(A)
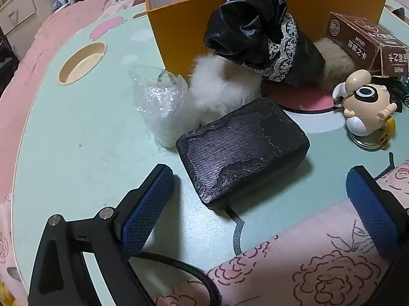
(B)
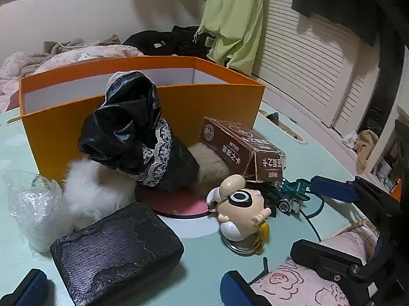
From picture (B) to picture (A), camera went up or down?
down
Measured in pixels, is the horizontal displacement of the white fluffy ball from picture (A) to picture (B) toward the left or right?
left
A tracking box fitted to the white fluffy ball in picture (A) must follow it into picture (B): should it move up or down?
down
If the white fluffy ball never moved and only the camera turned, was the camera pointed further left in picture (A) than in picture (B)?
yes
